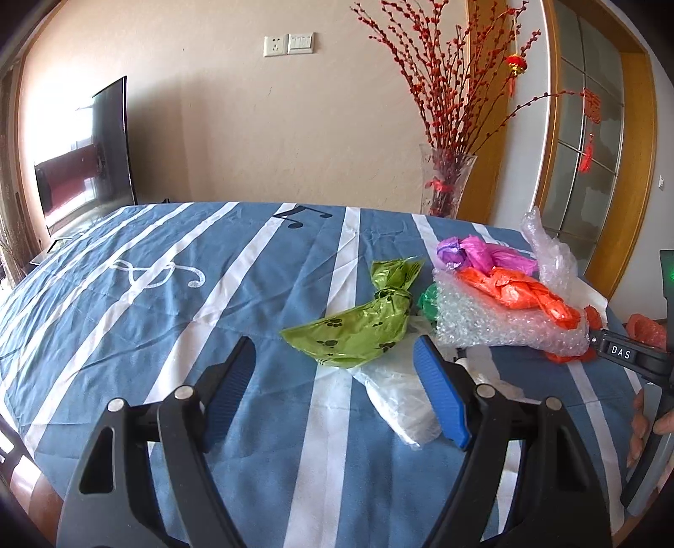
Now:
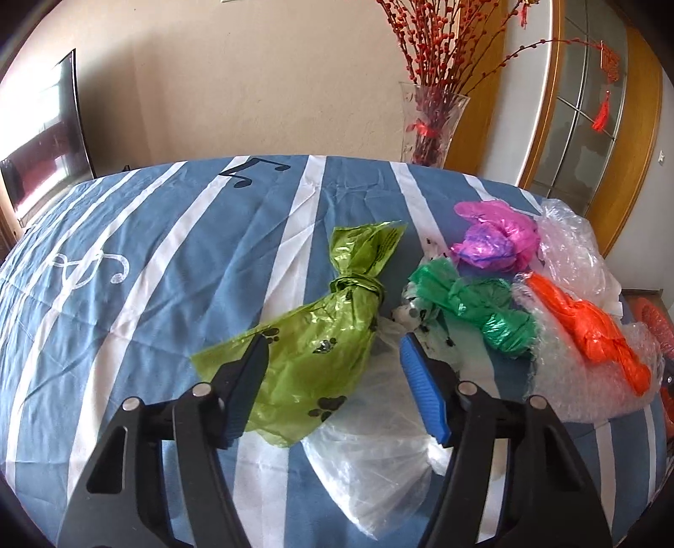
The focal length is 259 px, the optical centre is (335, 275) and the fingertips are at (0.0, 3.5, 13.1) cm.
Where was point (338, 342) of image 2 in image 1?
[384, 322]
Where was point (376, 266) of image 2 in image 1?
[406, 285]
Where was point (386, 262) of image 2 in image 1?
[412, 282]
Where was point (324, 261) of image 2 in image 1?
[367, 282]
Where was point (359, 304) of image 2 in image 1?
[397, 302]
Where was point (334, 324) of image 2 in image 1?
[380, 315]
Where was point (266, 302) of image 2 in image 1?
[328, 305]
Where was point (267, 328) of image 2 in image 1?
[333, 318]
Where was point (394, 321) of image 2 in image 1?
[420, 315]
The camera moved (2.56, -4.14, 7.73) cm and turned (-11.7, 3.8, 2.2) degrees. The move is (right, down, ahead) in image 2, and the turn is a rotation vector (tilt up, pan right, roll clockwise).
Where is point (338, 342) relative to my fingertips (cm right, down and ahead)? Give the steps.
Match in image 1: (384, 322)
Lens distortion: small
With the camera's turn undone = (384, 322) rotated by (11.7, -3.8, -2.2) degrees = (366, 267)
Disparity in y = 267 - 342 = -75 px
Pixels from centre = 267 - 275 = -8 px
Depth = (focal length × move down - pixels from centre × move ahead) / disparity = (259 × (-4.14) - (-8) × 7.73) / (-75) = (-1072.26 - (-61.84)) / (-75) = -1010.42 / (-75) = 13.5 cm
Right of the camera = (x - centre x) × depth / focal length = (338 - 335) × 13.5 / 259 = 0.2 cm
Down from the camera = (y - centre y) × depth / focal length = (342 - 275) × 13.5 / 259 = 3.5 cm
Offset = (right, down, depth) - fingertips = (0.2, 3.5, 13.5) - (0.0, 3.5, 13.1) = (0.2, 0.0, 0.4) cm
Between the fingers? yes
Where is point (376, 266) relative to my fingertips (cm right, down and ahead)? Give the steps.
Match in image 1: (406, 285)
Lens distortion: small
With the camera's turn undone = (406, 285) rotated by (11.7, -3.8, -2.2) degrees = (388, 230)
Disparity in y = 230 - 266 = -36 px
Pixels from centre = 230 - 275 = -45 px
Depth = (focal length × move down - pixels from centre × move ahead) / disparity = (259 × (-4.14) - (-45) × 7.73) / (-36) = (-1072.26 - (-347.85)) / (-36) = -724.41 / (-36) = 20.1 cm
Right of the camera = (x - centre x) × depth / focal length = (376 - 335) × 20.1 / 259 = 3.2 cm
Down from the camera = (y - centre y) × depth / focal length = (266 - 275) × 20.1 / 259 = -0.7 cm
Offset = (right, down, depth) - fingertips = (3.2, -0.7, 20.1) - (0.0, 3.5, 13.1) = (3.2, -4.2, 7.0) cm
Between the fingers? no
